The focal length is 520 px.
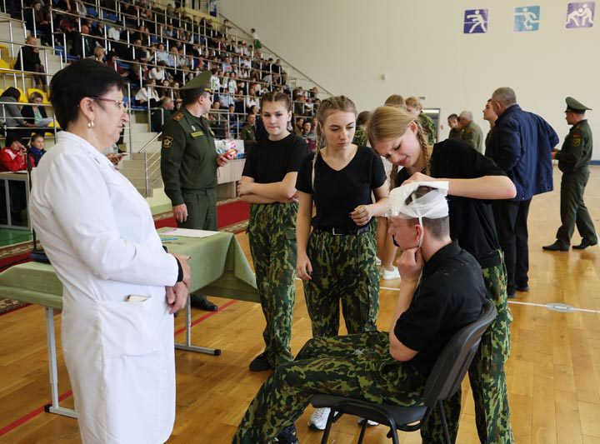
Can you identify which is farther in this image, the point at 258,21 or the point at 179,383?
the point at 258,21

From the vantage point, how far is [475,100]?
54.9ft

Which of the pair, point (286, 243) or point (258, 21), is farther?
point (258, 21)

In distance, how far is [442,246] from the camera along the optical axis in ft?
5.38

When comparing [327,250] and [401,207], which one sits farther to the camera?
[327,250]

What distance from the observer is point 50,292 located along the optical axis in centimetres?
229

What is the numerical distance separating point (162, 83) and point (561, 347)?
9444mm

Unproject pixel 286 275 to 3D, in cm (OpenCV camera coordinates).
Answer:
(-7, 28, 272)

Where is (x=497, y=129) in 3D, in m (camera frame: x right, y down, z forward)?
(1.57, -0.74, 4.14)

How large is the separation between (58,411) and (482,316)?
2.03 m

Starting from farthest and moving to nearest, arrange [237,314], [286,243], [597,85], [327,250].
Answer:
[597,85] → [237,314] → [286,243] → [327,250]

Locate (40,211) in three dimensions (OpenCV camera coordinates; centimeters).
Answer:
(-67, -3, 135)

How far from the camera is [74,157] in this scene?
4.33 ft

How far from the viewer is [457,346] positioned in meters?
1.45

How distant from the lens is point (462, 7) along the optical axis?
53.5ft

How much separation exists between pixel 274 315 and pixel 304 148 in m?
0.90

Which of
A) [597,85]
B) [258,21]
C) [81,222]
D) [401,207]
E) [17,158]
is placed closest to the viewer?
[81,222]

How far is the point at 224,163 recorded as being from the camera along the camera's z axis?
148 inches

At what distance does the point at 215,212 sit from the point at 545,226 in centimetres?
536

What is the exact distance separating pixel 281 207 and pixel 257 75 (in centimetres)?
1353

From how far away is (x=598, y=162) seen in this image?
16.8m

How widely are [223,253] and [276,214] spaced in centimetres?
39

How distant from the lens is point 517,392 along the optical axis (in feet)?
8.99
